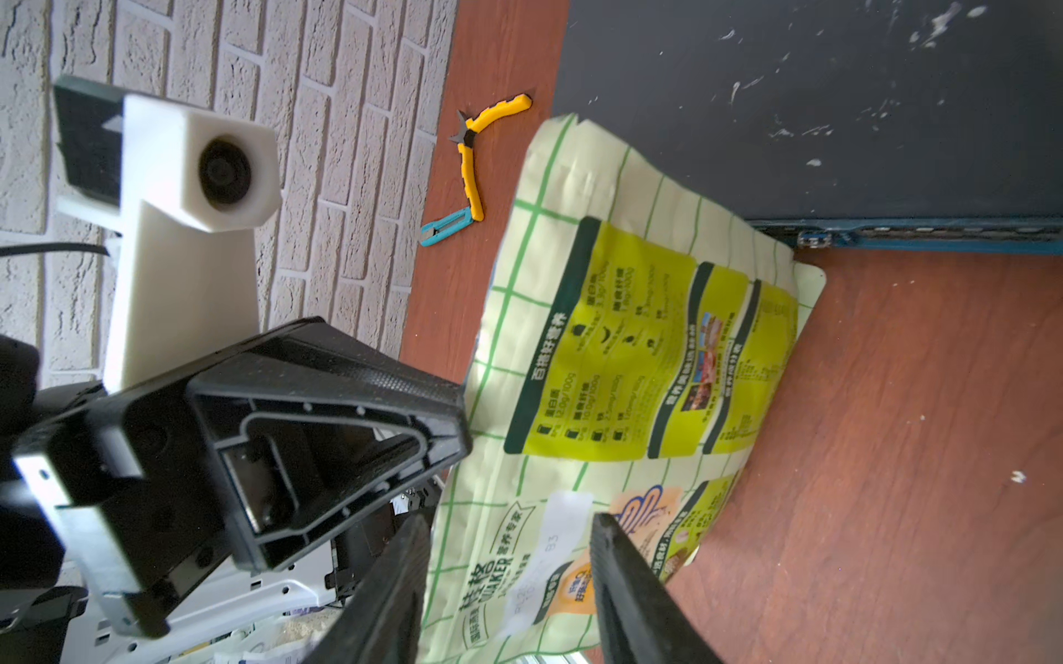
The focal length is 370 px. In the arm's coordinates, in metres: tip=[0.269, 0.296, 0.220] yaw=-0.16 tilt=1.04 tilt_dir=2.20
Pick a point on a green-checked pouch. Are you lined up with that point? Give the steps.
Green-checked pouch: at (648, 310)
Spot straight below the gripper: (790, 464)
Error right in the picture ≈ 0.007 m, ignoring height (the point only appears left of the landing spot because of the viewpoint)
Error up in the picture ≈ 0.063 m
Picture right, in the arm's axes = (cos(yaw), sin(yaw)) = (cos(-0.16), sin(-0.16)) = (0.987, -0.159)
Picture up, in the arm's axes = (-sin(yaw), cos(yaw)) = (0.159, 0.987)
Move = error right · picture right + error up · picture up = 0.007 · (0.987, -0.159) + 0.063 · (0.159, 0.987) = (0.017, 0.061) m
Target = tip + move = (0.269, 0.296) + (0.017, 0.061) = (0.286, 0.357) m
Distance to move = √(0.017² + 0.061²) = 0.063 m
Lined up (within 0.02 m)? 0.063 ≥ 0.02, so no
